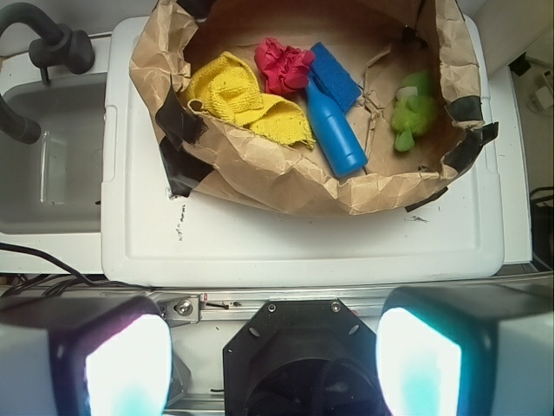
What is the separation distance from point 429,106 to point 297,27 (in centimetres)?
16.3

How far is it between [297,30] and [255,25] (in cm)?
4.6

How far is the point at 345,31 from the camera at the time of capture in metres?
0.308

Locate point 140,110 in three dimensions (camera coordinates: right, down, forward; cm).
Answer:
(-13.7, -11.3, 31.2)

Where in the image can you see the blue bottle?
[334,134]

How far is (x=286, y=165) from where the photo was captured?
18.2 cm

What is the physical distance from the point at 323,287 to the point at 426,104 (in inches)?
8.14

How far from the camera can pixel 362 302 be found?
292mm

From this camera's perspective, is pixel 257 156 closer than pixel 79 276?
Yes

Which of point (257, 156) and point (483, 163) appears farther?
point (483, 163)

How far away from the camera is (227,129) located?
187mm

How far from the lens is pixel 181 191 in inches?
11.84

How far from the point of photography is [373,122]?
0.982ft

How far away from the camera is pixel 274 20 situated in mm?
300

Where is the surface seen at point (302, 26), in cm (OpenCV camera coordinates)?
(4.2, -20.4, 30.4)

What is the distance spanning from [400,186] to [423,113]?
13.4cm

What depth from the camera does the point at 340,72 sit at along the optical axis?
29.5 cm
